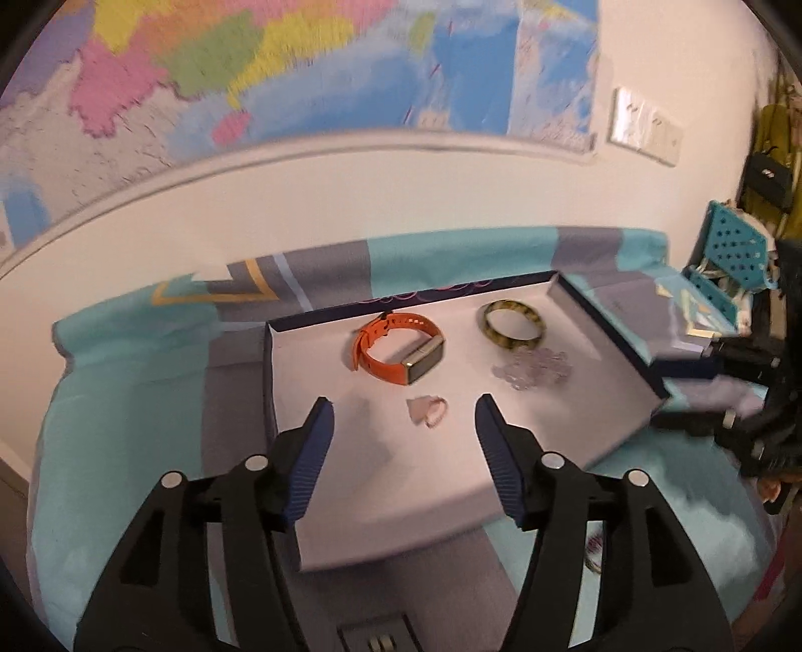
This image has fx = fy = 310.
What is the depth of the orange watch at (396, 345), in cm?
24.2
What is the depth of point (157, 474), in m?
0.15
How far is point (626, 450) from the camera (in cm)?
18.1
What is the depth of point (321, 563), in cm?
11.0
